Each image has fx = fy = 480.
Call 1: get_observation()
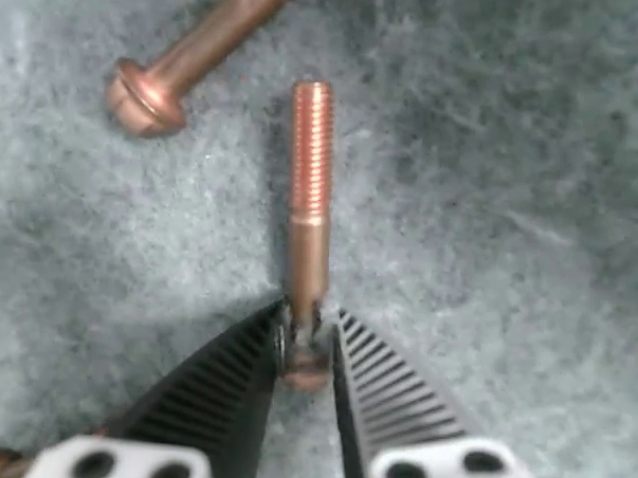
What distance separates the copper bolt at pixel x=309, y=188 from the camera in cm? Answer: 10.7
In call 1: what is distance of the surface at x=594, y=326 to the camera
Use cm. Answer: 11.8
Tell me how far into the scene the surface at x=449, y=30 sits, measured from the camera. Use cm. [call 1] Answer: 10.2
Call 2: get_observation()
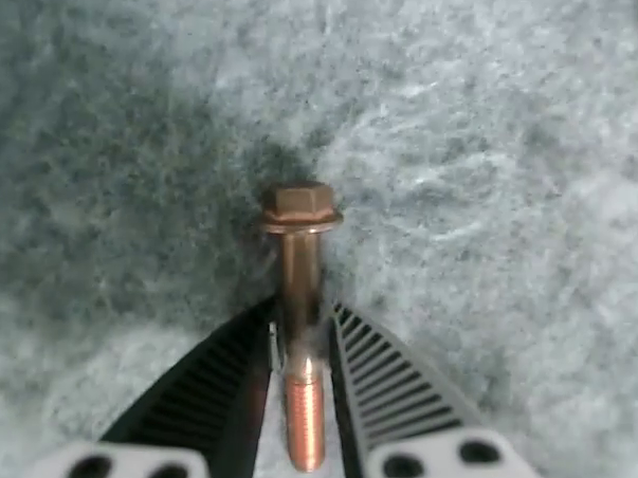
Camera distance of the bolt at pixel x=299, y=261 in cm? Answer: 10.6
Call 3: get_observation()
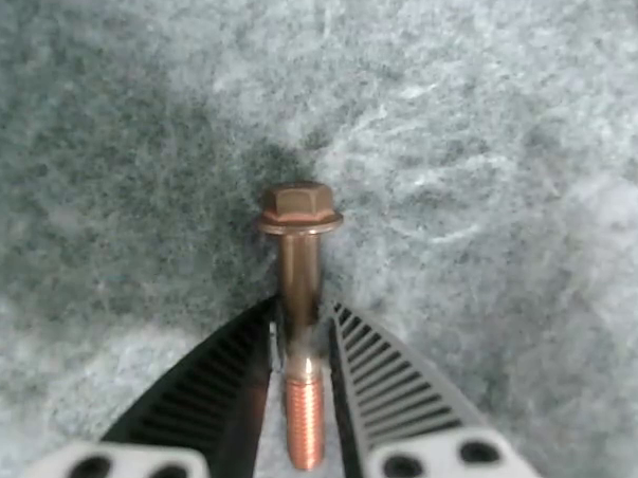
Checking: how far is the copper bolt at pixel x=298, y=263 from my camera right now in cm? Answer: 10.7
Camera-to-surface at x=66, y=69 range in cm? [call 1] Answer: 11.6
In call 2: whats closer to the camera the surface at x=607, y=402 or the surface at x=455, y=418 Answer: surface at x=455, y=418
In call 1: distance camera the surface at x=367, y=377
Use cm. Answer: 9.8
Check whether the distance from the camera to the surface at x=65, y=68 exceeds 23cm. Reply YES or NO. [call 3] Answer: NO
